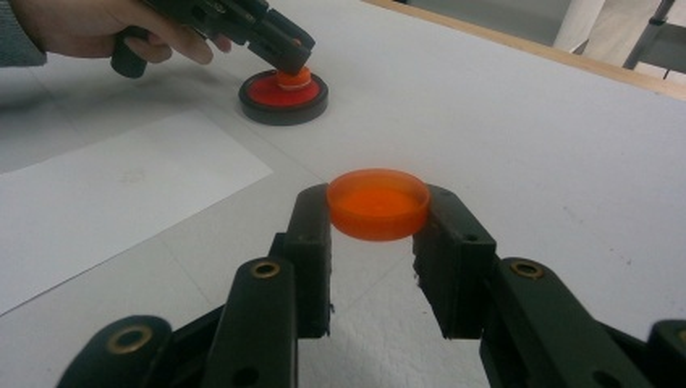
(1) I'd like the distance from the camera to the surface at (x=513, y=113).
1: 10.1 cm
2: 14.2 cm
3: 19.9 cm
4: 27.9 cm
Solution: 4: 27.9 cm
(2) What's the distance to the surface at (x=175, y=44) from the camera position?
1: 49.5 cm
2: 12.4 cm
3: 24.8 cm
Solution: 3: 24.8 cm
(3) Are the camera and the surface at (x=673, y=120) separated by more than 12 cm?
1: Yes
2: No
Solution: 1: Yes
(4) Estimate the distance from the camera to the surface at (x=335, y=270).
1: 28.6 cm
2: 16.8 cm
3: 48.5 cm
Solution: 2: 16.8 cm
